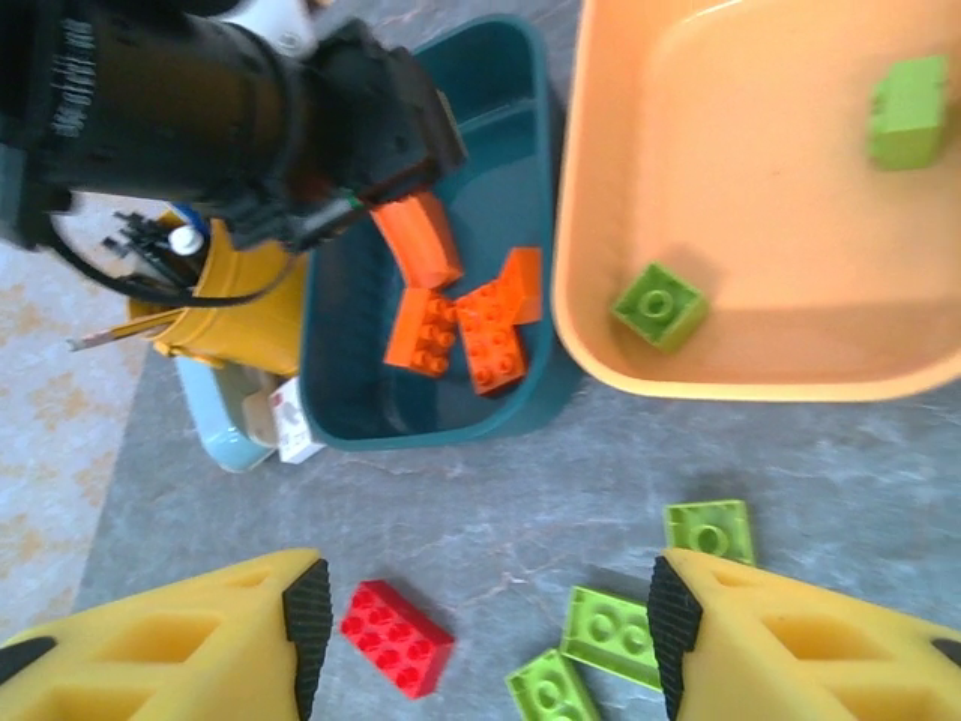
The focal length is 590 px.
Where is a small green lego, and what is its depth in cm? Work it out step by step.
Pixel: (662, 308)
Edge pixels: (632, 284), (692, 331)
Span in the image = sqrt((692 - 632)**2 + (331 - 284)**2) = 76 px
Actual span ~ 3.6 cm
Depth = focal length * actual span / span in the image = 590 * 3.6 / 76 = 27.9 cm
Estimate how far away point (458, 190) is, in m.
0.397
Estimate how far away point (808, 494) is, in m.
0.246
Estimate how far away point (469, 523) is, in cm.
33.1
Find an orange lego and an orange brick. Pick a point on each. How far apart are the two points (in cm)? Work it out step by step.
Orange lego: at (422, 338), depth ~ 34.5 cm
Orange brick: at (491, 341), depth ~ 33.8 cm
Offset in the image plane ~ 4.0 cm
Depth offset = 34.5 - 33.8 = 0.7 cm
Total distance = sqrt(offset in the image plane**2 + depth offset**2) = sqrt(4.0**2 + 0.7**2) = 4.1 cm
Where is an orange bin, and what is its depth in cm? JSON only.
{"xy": [718, 165], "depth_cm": 29.9}
